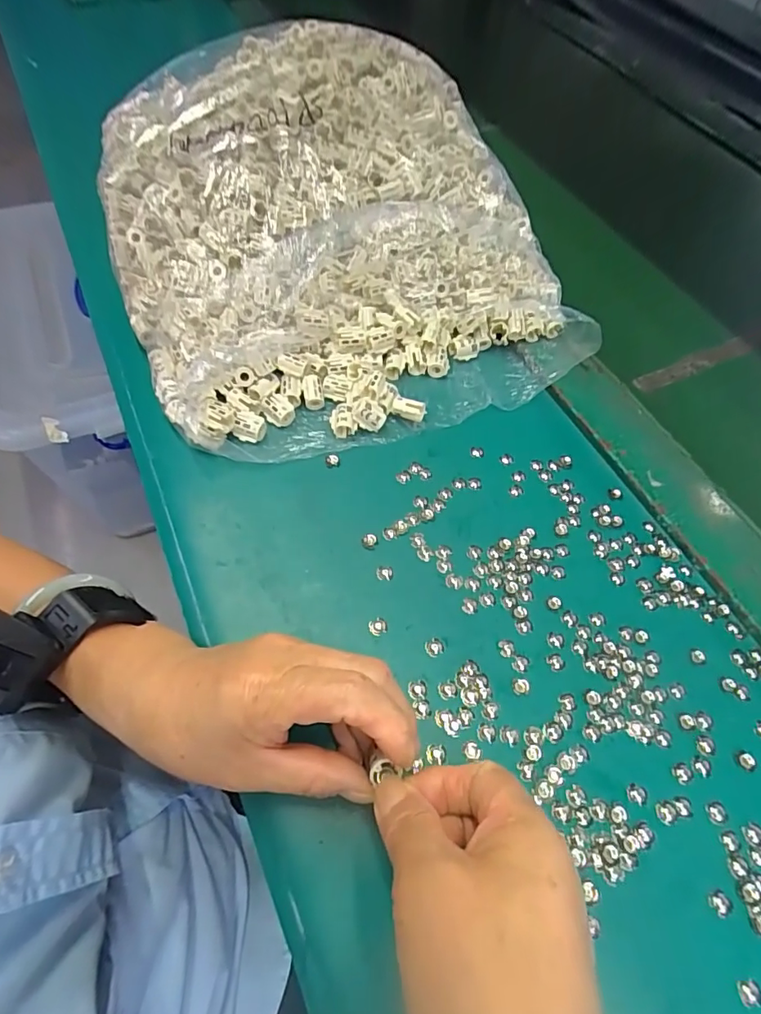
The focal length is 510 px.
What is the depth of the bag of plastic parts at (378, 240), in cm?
41.2
